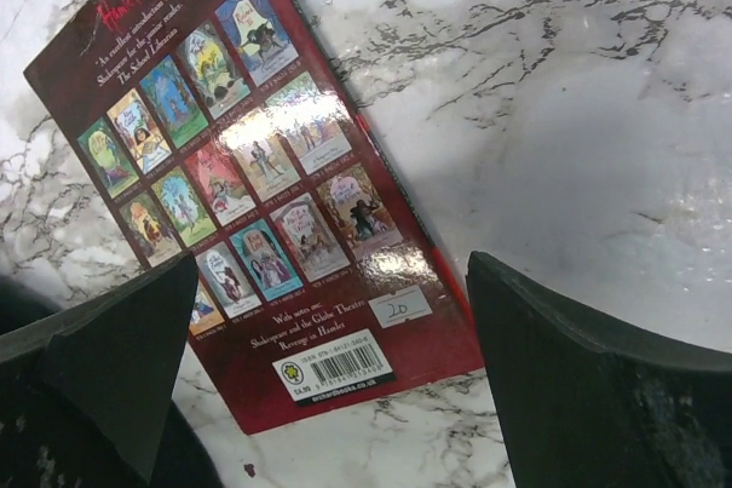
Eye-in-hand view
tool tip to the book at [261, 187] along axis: 4.3cm
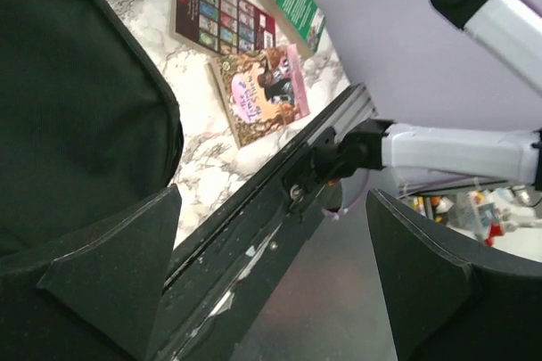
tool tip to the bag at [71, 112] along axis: 12.5cm
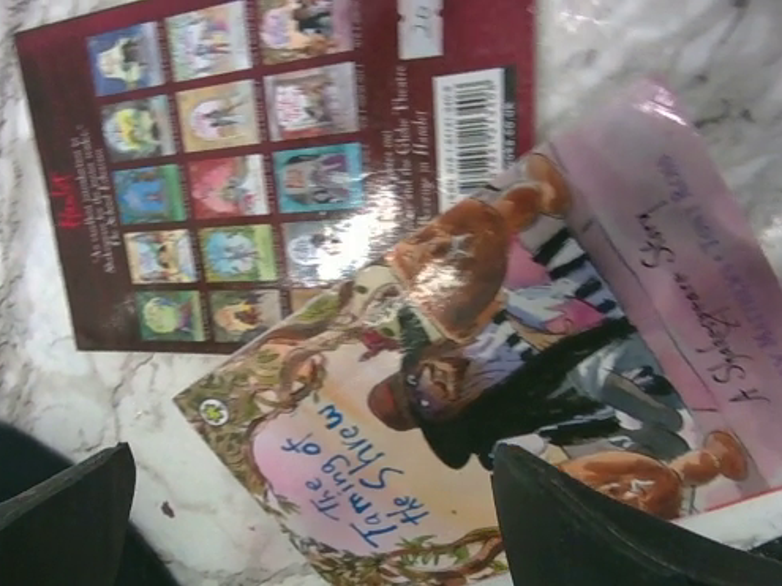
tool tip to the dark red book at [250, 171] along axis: 11.5cm
